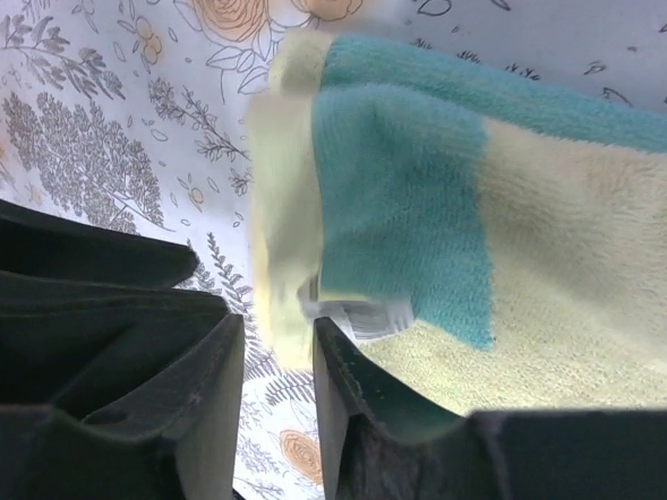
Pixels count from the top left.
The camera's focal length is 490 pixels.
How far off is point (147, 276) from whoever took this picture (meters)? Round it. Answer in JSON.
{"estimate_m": 0.19}

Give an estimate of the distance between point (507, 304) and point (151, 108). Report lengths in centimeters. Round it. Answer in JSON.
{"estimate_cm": 17}

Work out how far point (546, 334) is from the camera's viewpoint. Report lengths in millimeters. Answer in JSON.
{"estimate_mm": 137}

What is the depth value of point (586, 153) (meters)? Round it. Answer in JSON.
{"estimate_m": 0.11}

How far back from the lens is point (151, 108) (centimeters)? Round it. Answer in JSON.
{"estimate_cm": 21}

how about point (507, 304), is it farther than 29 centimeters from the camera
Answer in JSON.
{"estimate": false}

